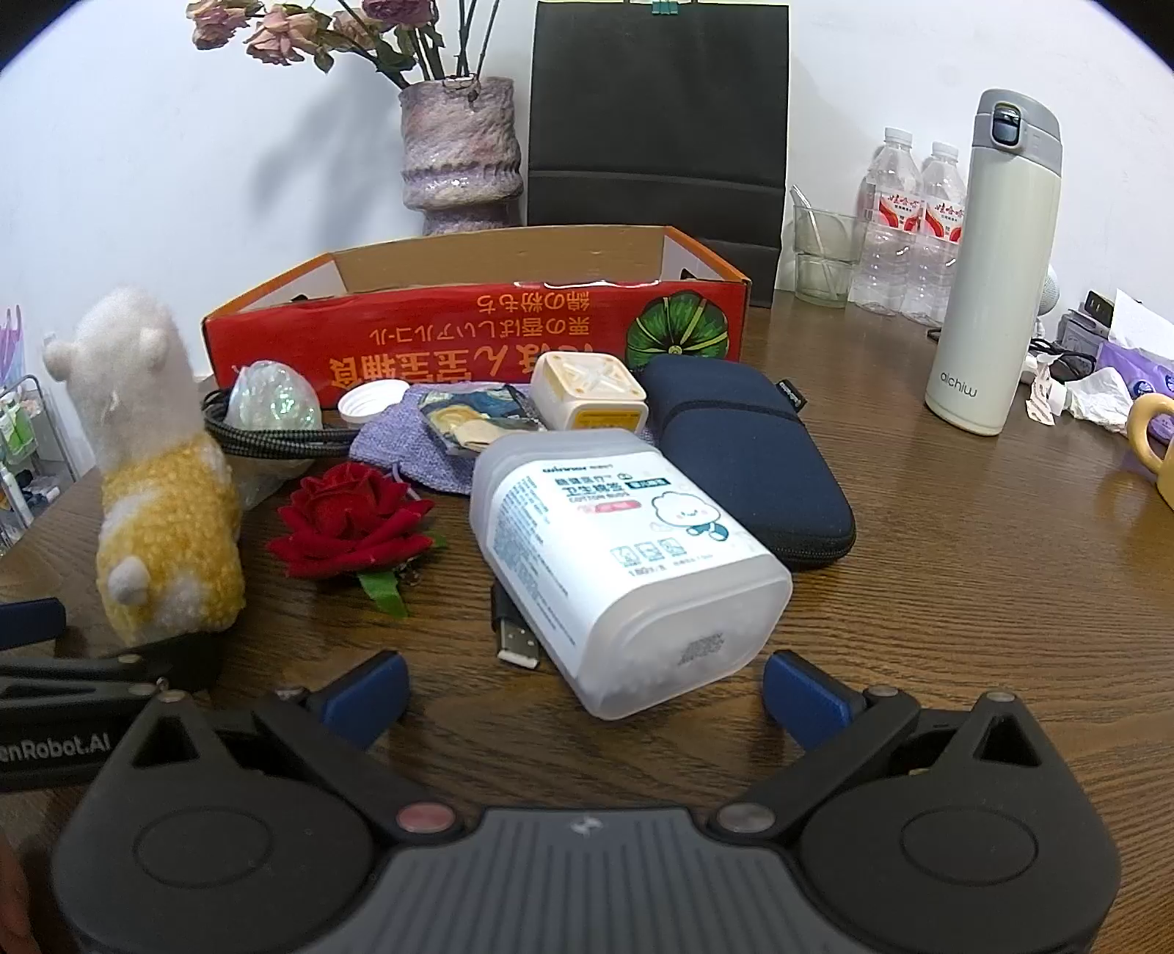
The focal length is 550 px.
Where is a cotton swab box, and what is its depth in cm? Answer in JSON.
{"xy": [624, 566], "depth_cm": 12.2}
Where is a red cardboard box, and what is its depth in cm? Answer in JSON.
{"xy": [478, 331], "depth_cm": 27.5}
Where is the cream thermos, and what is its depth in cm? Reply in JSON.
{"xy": [991, 272], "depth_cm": 23.5}
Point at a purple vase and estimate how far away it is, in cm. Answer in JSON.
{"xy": [463, 155], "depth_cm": 44.3}
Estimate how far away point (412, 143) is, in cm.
44.1
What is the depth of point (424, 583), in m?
0.188
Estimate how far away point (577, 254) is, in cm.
45.3
